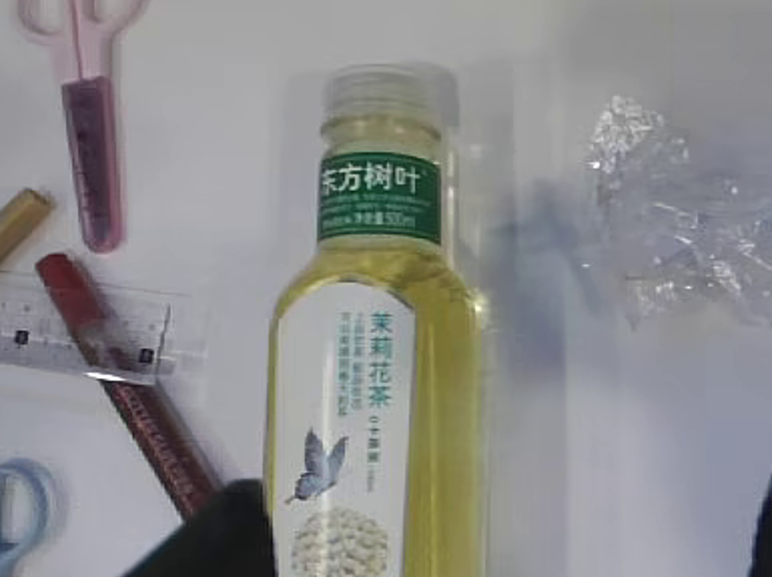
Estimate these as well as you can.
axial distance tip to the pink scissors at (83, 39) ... 30.8 cm.
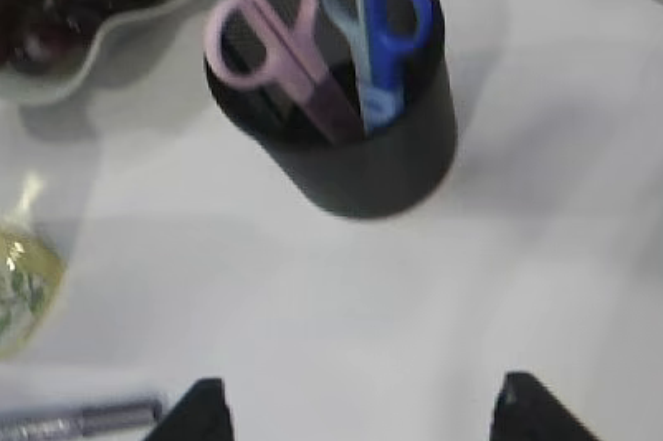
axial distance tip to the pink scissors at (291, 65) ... 17.3 cm.
